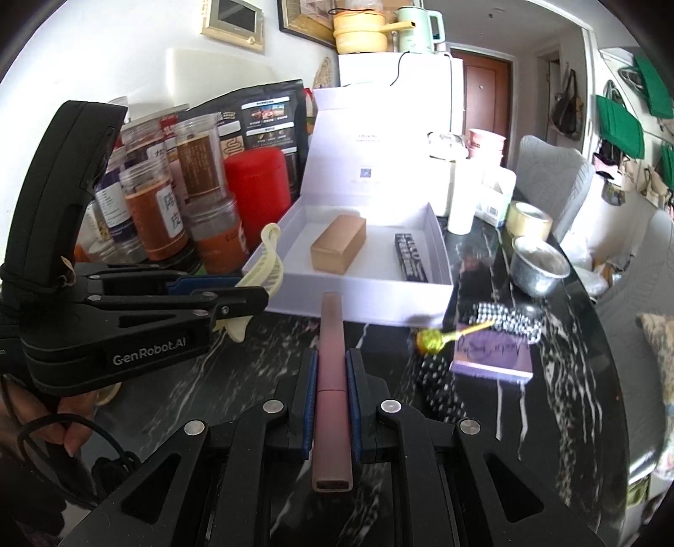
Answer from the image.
<question>Note to self: check how much farther the green lollipop seen at (429, 340) is from the camera than the surface at (205, 306). Reply in plain English.</question>
<answer>Relative to the camera, the green lollipop seen at (429, 340) is deeper than the surface at (205, 306) by 11.1 centimetres.</answer>
<question>Am I right that the red canister seen at (257, 185) is closer to the camera than the purple booklet seen at (493, 353), or not? (yes/no)</question>
<answer>No.</answer>
<question>What's the depth of the long pink case seen at (331, 387) in this frame? Reply in plain English.</question>
<answer>From the lens, the long pink case seen at (331, 387) is about 10.3 centimetres away.</answer>
<question>If I'm looking through this camera, how far away is the surface at (457, 210)? Reply in plain English.</question>
<answer>The depth at the surface at (457, 210) is 39.8 centimetres.</answer>
<question>I want the depth gap: how far behind the surface at (357, 423) is the surface at (498, 115)? Reply in plain English.</question>
<answer>Compared with the surface at (357, 423), the surface at (498, 115) is farther from the lens by 238.8 centimetres.</answer>
<question>Compute the depth of the surface at (351, 509) in camera coordinates. Reply in plain English.</question>
<answer>The depth of the surface at (351, 509) is 13.7 centimetres.</answer>
<question>Does the surface at (307, 477) appear closer to the camera than the surface at (366, 161) in this picture? (yes/no)</question>
<answer>Yes.</answer>
<question>How far is it from the purple booklet seen at (493, 353) over to the red canister seen at (257, 185)? Reply in plain English.</question>
<answer>A straight line from the purple booklet seen at (493, 353) to the red canister seen at (257, 185) would be 35.9 centimetres long.</answer>
